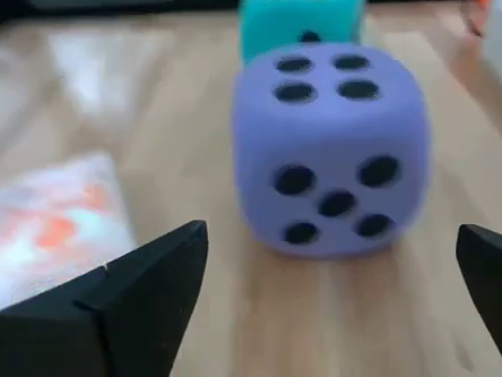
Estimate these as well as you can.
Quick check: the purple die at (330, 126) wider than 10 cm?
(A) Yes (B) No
B

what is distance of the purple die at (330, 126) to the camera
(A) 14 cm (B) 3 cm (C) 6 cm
A

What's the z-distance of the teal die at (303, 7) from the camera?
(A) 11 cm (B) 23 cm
B

